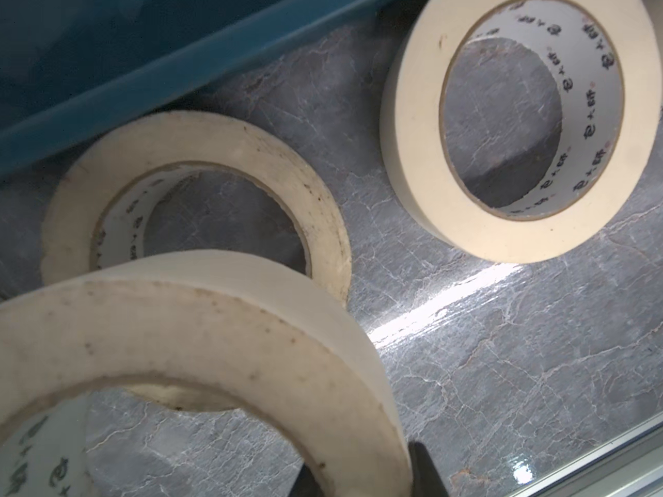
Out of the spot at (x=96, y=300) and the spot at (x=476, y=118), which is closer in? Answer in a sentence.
For the spot at (x=96, y=300) versus the spot at (x=476, y=118), closer to the camera is the spot at (x=96, y=300).
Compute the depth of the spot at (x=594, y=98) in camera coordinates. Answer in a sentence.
From the lens, the spot at (x=594, y=98) is about 147 mm away.
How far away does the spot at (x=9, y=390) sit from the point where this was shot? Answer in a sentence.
The spot at (x=9, y=390) lies at roughly 75 mm from the camera.
